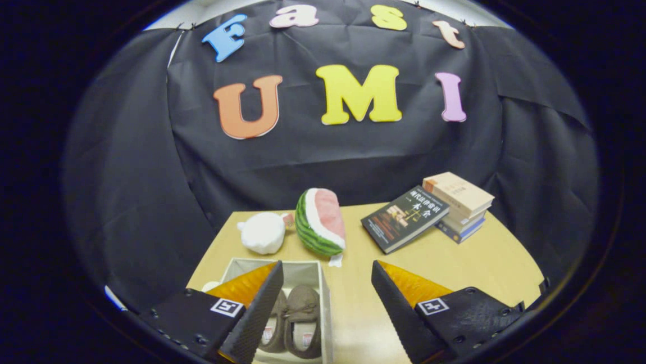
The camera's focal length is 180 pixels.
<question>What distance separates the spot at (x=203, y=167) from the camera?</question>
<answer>approx. 78.8 centimetres</answer>
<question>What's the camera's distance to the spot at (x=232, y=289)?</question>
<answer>approx. 8.9 centimetres</answer>
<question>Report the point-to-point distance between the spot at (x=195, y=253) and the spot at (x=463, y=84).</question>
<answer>approx. 180.0 centimetres</answer>
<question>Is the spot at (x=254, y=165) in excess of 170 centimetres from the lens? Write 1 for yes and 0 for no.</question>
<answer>0</answer>
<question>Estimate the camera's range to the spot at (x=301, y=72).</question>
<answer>approx. 63.5 centimetres</answer>
